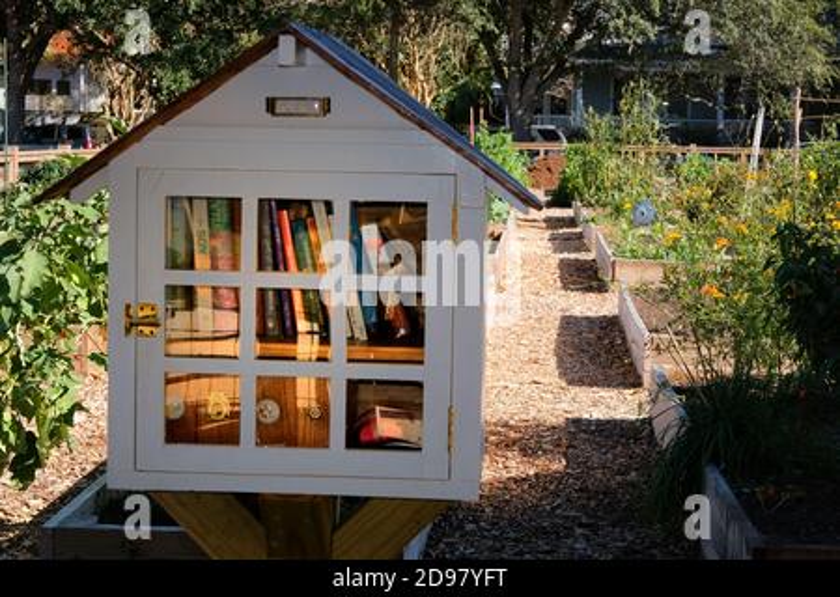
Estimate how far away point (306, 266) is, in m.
4.262
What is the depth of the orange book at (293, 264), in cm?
426.6
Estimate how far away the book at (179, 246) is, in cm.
426.2
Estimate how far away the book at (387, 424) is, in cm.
425.8
